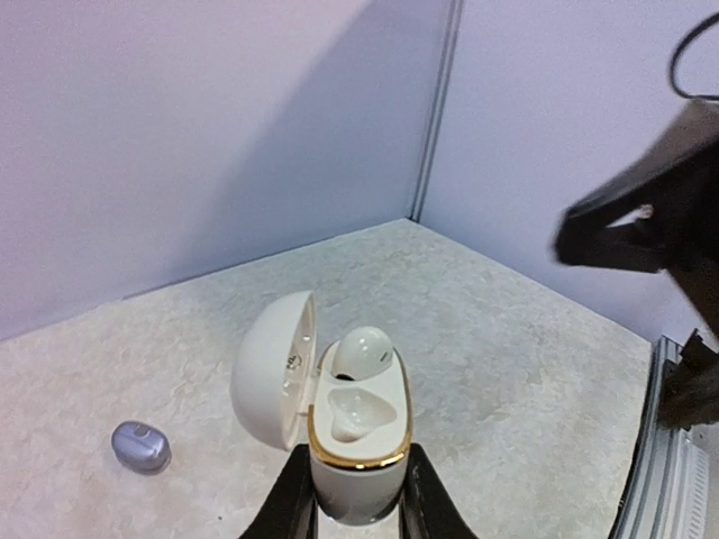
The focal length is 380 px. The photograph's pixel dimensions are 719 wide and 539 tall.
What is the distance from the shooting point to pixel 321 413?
77 mm

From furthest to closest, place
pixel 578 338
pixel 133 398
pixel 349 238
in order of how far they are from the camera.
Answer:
pixel 349 238
pixel 578 338
pixel 133 398

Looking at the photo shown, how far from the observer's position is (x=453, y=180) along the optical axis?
0.98 metres

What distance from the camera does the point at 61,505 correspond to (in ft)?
0.78

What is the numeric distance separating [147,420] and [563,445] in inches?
19.85

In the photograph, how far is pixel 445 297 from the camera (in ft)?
2.27

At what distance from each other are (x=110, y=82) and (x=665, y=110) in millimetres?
971

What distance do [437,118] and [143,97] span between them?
73.6cm

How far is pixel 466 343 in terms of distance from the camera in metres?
0.58

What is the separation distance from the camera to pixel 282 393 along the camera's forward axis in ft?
0.26

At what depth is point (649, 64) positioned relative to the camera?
1.803ft

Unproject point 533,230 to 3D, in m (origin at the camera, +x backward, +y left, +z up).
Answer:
(-0.847, -0.422, 0.081)

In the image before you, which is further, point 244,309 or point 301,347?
point 244,309

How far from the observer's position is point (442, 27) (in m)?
0.82

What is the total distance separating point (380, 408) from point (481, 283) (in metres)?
0.73

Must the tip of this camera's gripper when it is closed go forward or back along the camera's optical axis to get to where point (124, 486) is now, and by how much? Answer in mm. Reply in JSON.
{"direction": "forward", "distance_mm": 189}

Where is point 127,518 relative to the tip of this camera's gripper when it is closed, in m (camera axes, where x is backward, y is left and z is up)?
(-0.162, 0.211, -0.181)

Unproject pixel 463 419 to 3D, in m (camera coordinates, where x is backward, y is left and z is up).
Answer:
(-0.438, -0.133, -0.193)

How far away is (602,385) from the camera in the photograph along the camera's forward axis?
1.682ft

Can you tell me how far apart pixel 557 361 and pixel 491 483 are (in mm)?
290

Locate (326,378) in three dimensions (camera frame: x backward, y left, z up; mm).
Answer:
(-86, 7, -27)

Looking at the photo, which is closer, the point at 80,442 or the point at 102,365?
the point at 80,442

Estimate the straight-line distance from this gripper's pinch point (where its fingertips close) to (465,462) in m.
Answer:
0.36

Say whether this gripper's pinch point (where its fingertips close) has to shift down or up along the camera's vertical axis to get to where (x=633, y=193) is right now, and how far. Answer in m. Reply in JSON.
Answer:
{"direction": "up", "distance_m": 0.071}

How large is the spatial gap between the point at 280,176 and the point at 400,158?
36.5 cm

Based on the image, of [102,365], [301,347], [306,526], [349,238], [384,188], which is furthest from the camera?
[384,188]
